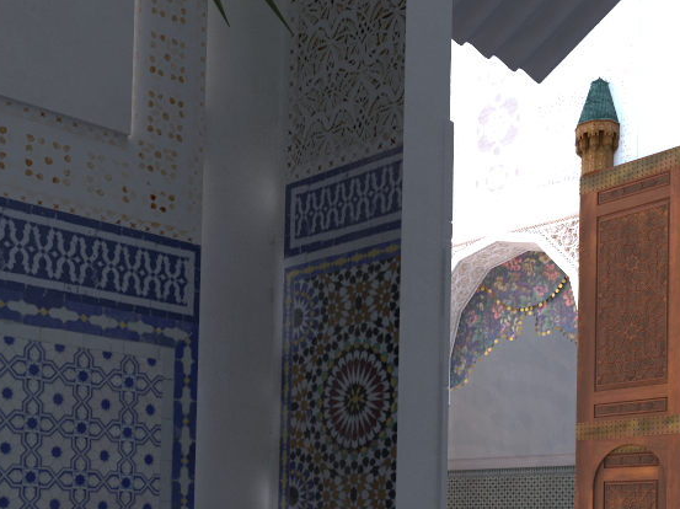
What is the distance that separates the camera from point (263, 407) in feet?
4.52

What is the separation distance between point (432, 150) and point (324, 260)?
0.22 metres

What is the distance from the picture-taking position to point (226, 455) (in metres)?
1.32

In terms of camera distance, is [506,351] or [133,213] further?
[506,351]

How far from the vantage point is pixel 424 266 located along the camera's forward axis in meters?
1.18

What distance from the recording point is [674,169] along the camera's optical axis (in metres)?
4.81

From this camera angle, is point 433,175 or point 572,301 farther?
point 572,301

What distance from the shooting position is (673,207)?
15.7 ft

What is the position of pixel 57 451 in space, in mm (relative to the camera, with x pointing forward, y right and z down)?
(1146, -308, 210)

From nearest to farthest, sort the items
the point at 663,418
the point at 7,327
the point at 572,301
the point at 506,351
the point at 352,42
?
1. the point at 7,327
2. the point at 352,42
3. the point at 663,418
4. the point at 572,301
5. the point at 506,351

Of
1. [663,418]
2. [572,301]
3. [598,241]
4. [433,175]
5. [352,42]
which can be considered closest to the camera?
[433,175]

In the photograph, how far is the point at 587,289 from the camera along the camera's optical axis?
5.03m

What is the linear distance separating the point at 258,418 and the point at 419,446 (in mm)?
304

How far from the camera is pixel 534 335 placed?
8.13 metres

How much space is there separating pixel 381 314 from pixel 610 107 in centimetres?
415

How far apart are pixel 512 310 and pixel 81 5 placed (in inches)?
185

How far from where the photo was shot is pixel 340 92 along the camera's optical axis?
1.41 metres

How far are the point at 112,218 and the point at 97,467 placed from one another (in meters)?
0.29

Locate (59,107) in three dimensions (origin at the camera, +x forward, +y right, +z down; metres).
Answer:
(1.23, -0.31, -0.16)

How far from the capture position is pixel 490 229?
5.61 metres

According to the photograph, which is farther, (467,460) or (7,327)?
(467,460)

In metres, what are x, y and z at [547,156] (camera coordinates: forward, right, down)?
(5.46, 0.99, -0.45)

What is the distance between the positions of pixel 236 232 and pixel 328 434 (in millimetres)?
286
